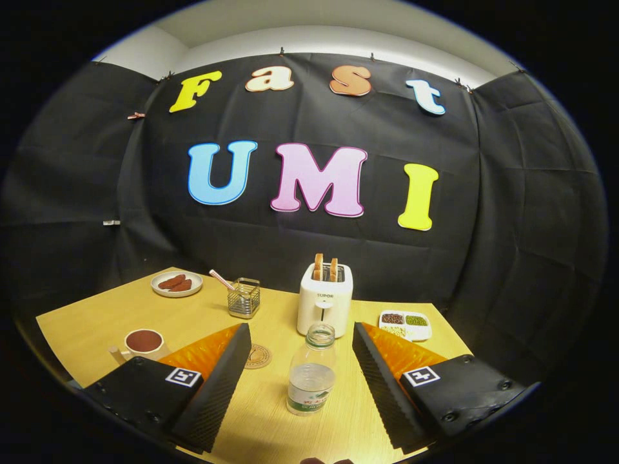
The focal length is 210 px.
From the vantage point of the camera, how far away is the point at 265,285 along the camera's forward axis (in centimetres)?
83.6

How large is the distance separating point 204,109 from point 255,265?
3.080 feet

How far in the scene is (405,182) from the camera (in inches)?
30.07

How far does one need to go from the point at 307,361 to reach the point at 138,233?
3.731ft

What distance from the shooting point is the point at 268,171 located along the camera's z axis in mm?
803

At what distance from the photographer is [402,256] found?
0.783m

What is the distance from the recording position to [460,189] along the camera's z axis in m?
0.743

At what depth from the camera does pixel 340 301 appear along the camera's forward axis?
438 millimetres

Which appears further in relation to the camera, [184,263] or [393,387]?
[184,263]

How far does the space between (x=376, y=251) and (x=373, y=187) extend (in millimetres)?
283

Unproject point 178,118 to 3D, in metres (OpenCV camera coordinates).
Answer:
(-0.703, -0.728, 0.826)

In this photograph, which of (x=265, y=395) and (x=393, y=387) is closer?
(x=393, y=387)

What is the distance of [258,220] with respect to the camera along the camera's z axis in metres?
0.819

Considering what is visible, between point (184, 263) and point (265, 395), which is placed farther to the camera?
point (184, 263)

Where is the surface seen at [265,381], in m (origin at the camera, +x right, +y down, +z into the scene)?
(-0.077, 0.304, 0.279)

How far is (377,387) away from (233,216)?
0.845 metres

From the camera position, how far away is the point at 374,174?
772 mm
